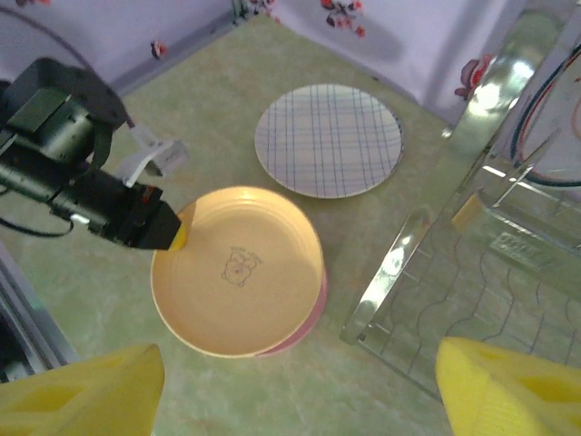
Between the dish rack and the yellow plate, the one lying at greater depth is the dish rack.
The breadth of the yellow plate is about 17cm.
